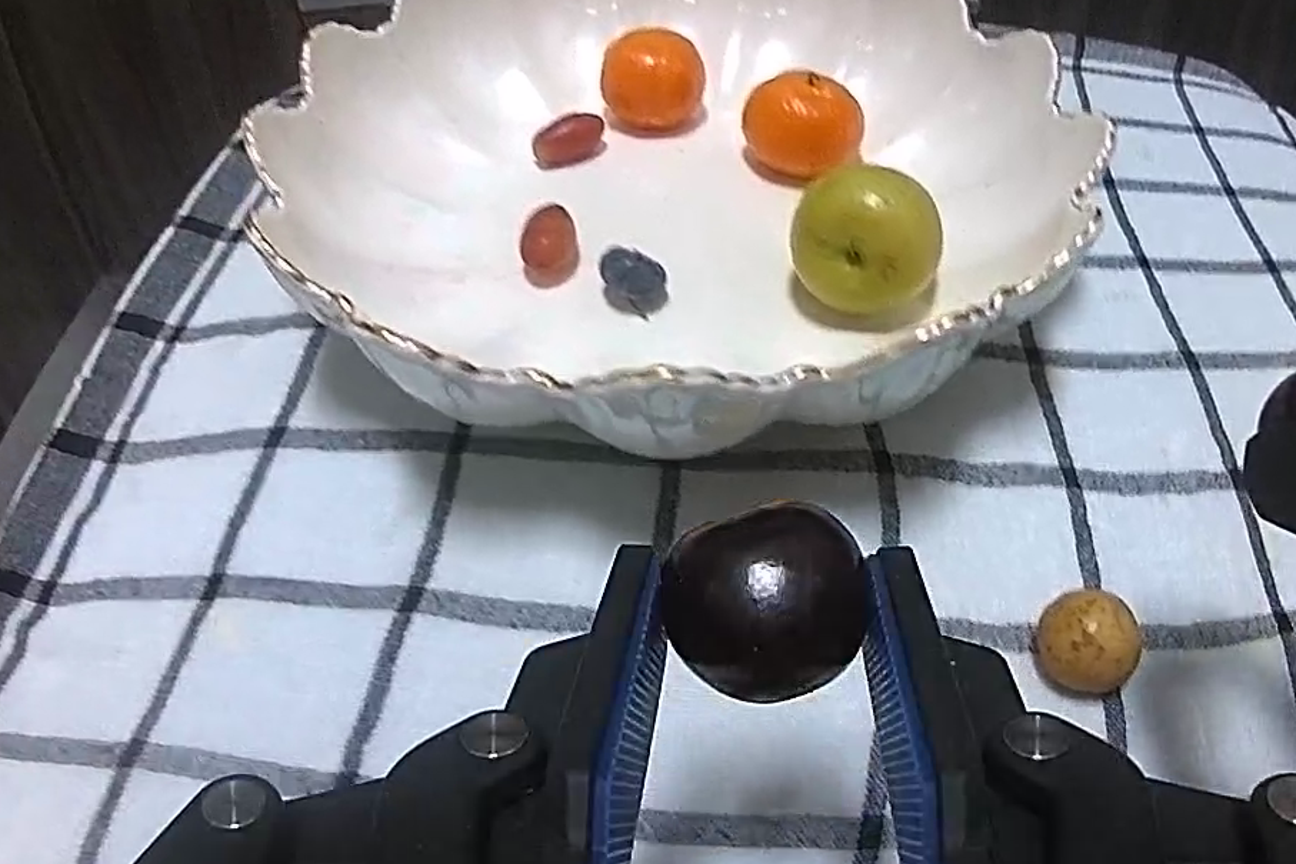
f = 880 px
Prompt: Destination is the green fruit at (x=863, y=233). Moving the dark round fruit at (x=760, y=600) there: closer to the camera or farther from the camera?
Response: Farther.

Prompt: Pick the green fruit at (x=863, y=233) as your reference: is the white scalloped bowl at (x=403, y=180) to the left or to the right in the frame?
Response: Left.

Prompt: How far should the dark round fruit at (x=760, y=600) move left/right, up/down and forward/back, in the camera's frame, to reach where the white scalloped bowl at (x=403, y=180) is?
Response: Left: 13 centimetres, up: 10 centimetres, forward: 20 centimetres.

